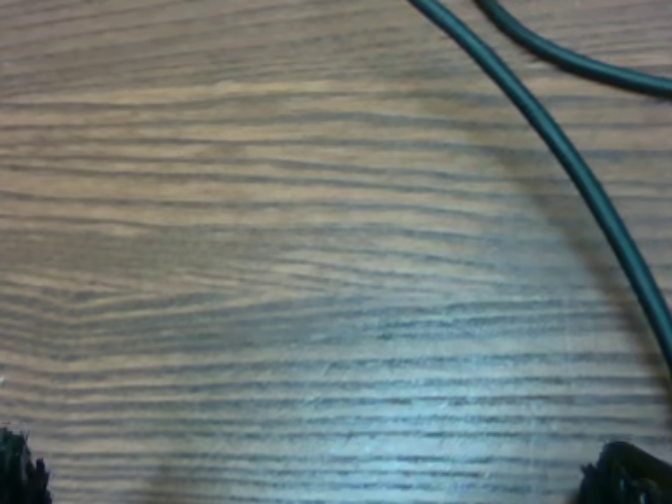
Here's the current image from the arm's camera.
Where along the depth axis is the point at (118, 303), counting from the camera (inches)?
Approximately 5.9 inches.
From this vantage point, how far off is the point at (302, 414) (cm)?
Approximately 12.8 centimetres.
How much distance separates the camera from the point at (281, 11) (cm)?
Approximately 19.0 centimetres.
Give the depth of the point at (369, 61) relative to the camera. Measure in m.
Approximately 0.173 metres.
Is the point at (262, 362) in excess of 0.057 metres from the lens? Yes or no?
Yes.
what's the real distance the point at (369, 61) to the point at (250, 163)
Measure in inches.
Approximately 1.9 inches.
